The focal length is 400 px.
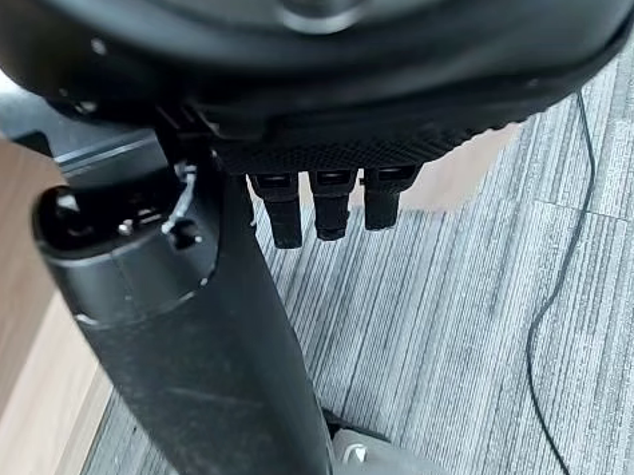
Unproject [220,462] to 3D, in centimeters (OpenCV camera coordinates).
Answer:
(-1.9, 4.5, 7.6)

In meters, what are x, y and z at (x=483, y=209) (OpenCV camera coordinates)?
(0.233, -0.038, 0.601)

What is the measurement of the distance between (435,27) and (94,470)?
0.55m

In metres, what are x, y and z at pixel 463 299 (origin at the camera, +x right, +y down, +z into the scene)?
(0.196, 0.084, 0.561)

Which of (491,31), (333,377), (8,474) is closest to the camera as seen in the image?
(491,31)

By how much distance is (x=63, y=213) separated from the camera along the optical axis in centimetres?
6.1

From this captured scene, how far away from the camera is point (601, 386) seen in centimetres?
53.0

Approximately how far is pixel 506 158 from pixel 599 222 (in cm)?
15.0

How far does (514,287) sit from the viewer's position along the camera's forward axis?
0.57m

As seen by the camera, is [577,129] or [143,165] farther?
[577,129]

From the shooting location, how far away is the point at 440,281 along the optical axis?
0.57 m

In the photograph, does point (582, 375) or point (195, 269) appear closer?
point (195, 269)

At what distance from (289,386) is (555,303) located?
22.81 inches

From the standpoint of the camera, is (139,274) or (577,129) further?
(577,129)

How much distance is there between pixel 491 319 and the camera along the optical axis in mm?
554

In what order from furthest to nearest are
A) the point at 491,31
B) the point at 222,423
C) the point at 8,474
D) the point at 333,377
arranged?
the point at 333,377
the point at 8,474
the point at 222,423
the point at 491,31

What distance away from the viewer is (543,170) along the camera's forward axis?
0.62m

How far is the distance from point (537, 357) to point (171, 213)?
59.1 centimetres

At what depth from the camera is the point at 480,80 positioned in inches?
2.21

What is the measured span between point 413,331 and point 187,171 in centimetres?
52.5

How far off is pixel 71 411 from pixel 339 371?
1.044 ft

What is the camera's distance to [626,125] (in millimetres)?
632

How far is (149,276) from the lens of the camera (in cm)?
5.9
